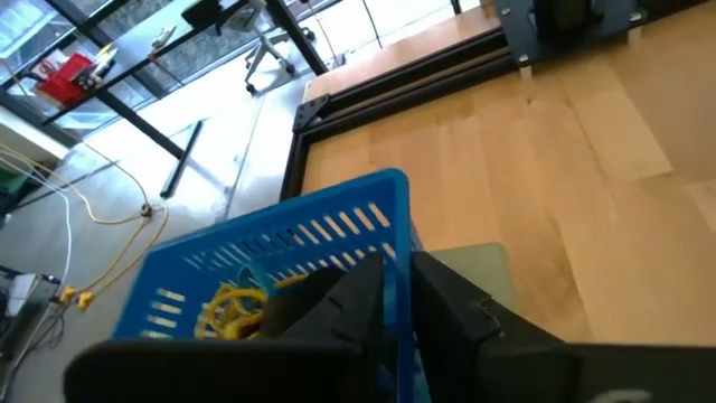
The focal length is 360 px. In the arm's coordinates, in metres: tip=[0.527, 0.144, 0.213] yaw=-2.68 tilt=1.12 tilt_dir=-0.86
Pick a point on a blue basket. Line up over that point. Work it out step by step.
Blue basket: pixel (280, 242)
Spot straight below the gripper: below the picture
Error right in the picture ≈ -0.062 m
Error up in the picture ≈ 0.040 m
Picture right, in the arm's axes = (cos(yaw), sin(yaw)) = (cos(-2.68), sin(-2.68)) = (-0.895, -0.445)
Picture up, in the arm's axes = (-sin(yaw), cos(yaw)) = (0.445, -0.895)
Move = error right × picture right + error up × picture up = -0.062 × (-0.895, -0.445) + 0.040 × (0.445, -0.895) = (0.073, -0.008) m
Target = tip + move = (0.527, 0.144) + (0.073, -0.008) = (0.600, 0.136) m
Distance to move = √(0.073² + (-0.008)²) = 0.073 m
Lined up before the move (within 0.02 m)? 0.073 ≥ 0.02, so no
